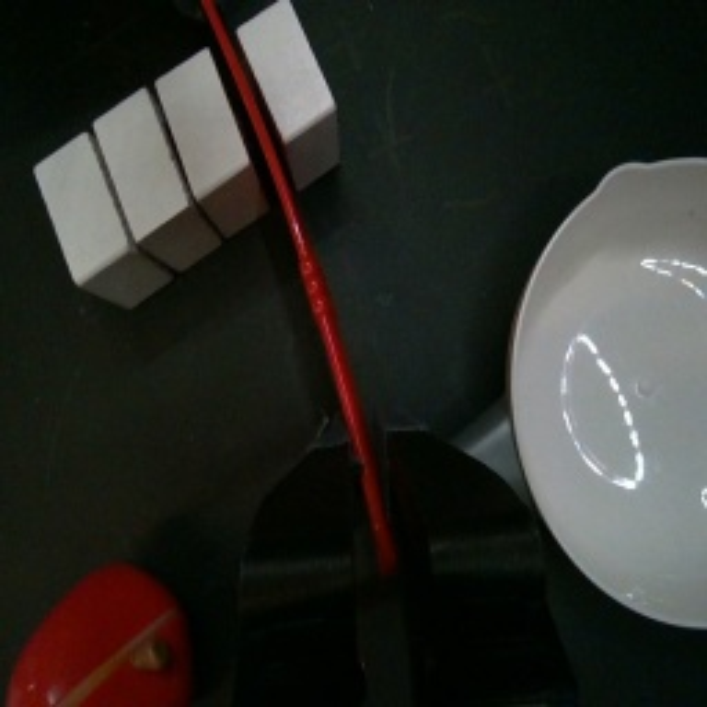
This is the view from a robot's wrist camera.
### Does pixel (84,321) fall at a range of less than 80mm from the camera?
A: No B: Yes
A

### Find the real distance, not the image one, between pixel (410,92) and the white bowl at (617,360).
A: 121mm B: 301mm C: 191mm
A

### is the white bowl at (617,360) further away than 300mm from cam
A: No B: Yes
A

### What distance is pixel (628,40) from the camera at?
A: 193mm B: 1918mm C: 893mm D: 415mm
A

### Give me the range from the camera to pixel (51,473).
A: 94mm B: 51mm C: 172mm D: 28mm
C

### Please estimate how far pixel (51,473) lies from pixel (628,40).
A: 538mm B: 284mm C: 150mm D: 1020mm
B

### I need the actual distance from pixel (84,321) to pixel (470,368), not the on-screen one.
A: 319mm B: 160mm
B

